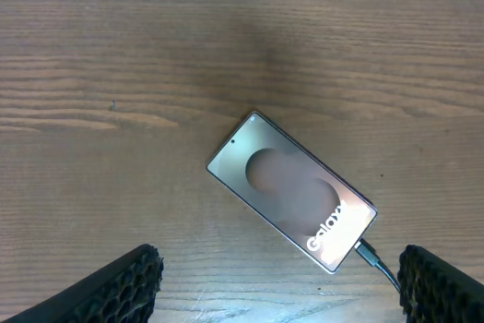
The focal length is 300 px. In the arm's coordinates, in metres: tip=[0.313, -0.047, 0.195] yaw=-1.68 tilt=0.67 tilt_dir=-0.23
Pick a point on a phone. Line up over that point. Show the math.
Phone: pixel (285, 184)
Going straight down, the gripper lands at: (261, 234)
Offset right in the picture ≈ 0.022 m
Offset up in the picture ≈ 0.048 m
Picture right, in the arm's axes = (cos(yaw), sin(yaw)) = (cos(-1.68), sin(-1.68)) = (-0.109, -0.994)
Picture up, in the arm's axes = (-sin(yaw), cos(yaw)) = (0.994, -0.109)
Move = offset right * picture right + offset up * picture up = 0.022 * (-0.109, -0.994) + 0.048 * (0.994, -0.109) = (0.045, -0.027) m
Target = tip + move = (0.313, -0.047) + (0.045, -0.027) = (0.358, -0.074) m
Length of the move = sqrt(0.045^2 + (-0.027)^2) = 0.052 m
Lined up before moving (within 0.02 m)? 0.052 >= 0.02, so no
